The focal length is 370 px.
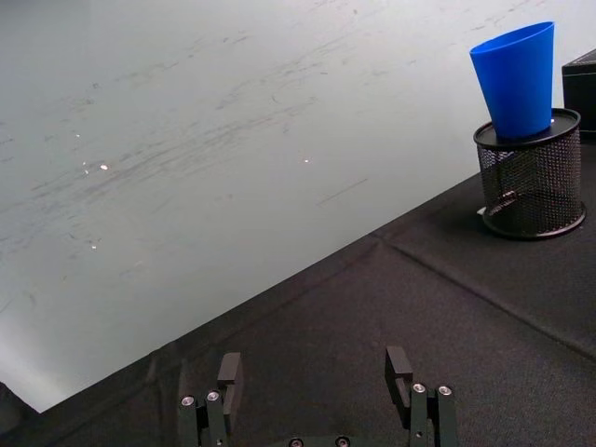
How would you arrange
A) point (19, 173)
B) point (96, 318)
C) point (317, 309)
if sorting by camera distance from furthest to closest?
point (96, 318)
point (19, 173)
point (317, 309)

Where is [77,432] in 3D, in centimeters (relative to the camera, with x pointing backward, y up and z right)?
(-34.1, -20.2, -20.8)

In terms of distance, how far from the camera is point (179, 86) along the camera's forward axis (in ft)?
1.942

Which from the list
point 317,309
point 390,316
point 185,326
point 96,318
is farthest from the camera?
point 185,326

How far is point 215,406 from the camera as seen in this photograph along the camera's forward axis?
0.456 ft

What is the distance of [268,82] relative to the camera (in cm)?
63.2

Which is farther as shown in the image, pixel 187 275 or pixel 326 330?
pixel 187 275

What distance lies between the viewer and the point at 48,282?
621 mm

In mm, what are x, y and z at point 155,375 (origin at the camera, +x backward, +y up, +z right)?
(-373, -162, -147)

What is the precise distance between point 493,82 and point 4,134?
648 millimetres

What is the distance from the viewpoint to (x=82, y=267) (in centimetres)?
63.0

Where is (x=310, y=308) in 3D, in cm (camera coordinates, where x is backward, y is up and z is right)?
(-37.6, -9.3, 1.1)

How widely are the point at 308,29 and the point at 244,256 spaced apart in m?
0.426

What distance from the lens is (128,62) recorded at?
56.2 cm

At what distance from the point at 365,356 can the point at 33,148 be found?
574 mm

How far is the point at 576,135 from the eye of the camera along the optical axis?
30.6 cm

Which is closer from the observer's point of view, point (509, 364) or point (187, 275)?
point (509, 364)

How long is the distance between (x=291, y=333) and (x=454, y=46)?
0.659m

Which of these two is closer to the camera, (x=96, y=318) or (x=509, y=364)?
(x=509, y=364)

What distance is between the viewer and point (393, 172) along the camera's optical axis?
2.497 feet

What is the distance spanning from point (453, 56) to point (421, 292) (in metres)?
0.582

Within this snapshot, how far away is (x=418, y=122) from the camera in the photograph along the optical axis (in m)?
0.744

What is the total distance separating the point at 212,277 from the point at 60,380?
339 mm
